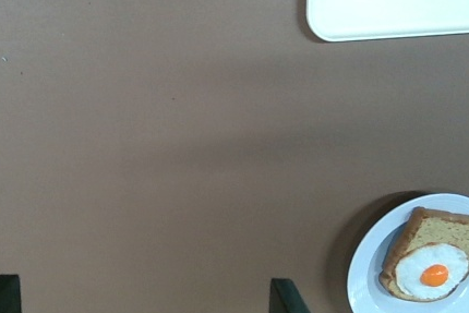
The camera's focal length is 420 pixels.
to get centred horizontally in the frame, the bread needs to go left.
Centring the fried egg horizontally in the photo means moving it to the left.
